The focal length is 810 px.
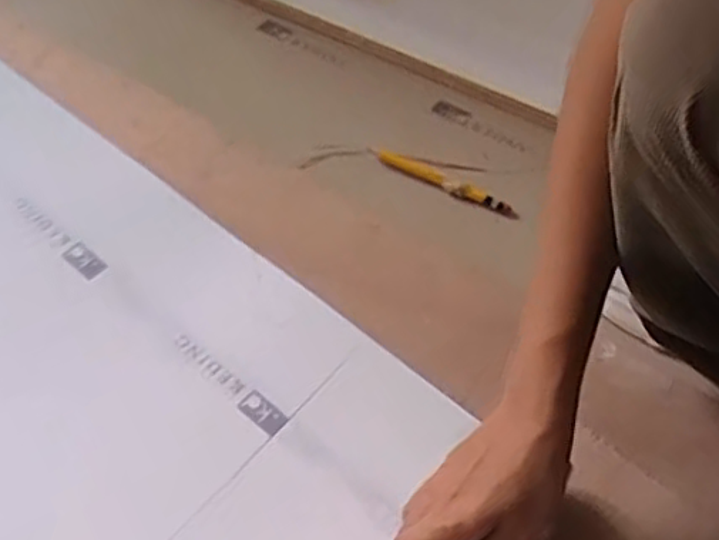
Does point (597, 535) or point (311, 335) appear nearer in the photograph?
point (597, 535)

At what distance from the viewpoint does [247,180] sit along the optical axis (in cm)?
74.8

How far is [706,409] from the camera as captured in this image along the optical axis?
23.96 inches

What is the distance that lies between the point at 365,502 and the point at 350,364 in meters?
0.106

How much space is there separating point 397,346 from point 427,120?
25.5 centimetres

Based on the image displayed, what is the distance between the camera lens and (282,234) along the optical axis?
2.339 feet

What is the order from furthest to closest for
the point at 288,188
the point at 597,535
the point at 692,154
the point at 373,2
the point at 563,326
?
1. the point at 373,2
2. the point at 288,188
3. the point at 597,535
4. the point at 563,326
5. the point at 692,154

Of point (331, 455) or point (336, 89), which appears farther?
point (336, 89)

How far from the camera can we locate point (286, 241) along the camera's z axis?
0.709 metres

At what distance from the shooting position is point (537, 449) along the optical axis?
461 millimetres

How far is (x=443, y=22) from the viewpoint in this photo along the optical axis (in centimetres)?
98.8

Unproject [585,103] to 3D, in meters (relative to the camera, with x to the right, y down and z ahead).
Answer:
(0.124, -0.091, 0.440)

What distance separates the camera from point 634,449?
0.605 metres

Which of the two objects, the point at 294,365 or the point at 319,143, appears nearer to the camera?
the point at 294,365

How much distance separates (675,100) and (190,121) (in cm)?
63.1

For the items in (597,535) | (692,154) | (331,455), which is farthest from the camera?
(331,455)

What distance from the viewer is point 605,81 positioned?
0.435m

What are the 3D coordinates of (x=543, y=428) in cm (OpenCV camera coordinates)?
(10.5, 9.0, 46.0)

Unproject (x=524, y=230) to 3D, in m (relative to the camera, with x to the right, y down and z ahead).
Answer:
(0.145, -0.035, 0.708)

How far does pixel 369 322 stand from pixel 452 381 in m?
0.084

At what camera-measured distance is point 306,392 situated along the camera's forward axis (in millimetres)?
617

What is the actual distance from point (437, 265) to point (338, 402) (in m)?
0.154

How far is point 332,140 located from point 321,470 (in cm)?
32.8
